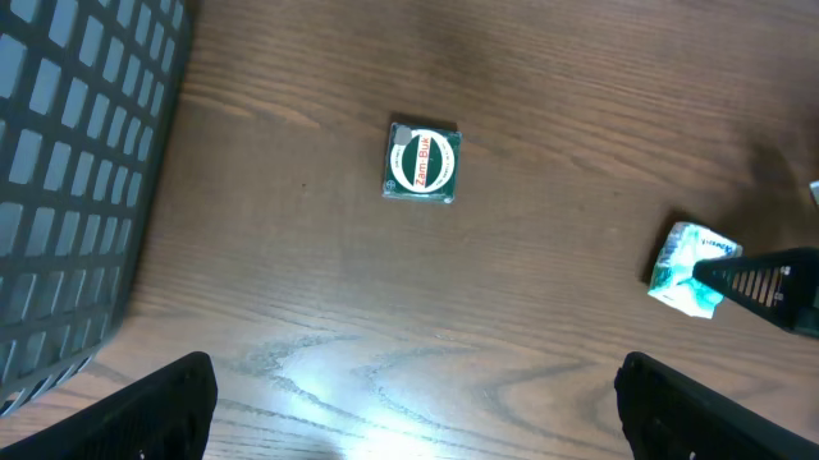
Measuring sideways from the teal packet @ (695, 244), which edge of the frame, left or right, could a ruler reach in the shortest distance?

right

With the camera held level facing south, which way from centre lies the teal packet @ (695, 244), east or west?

west

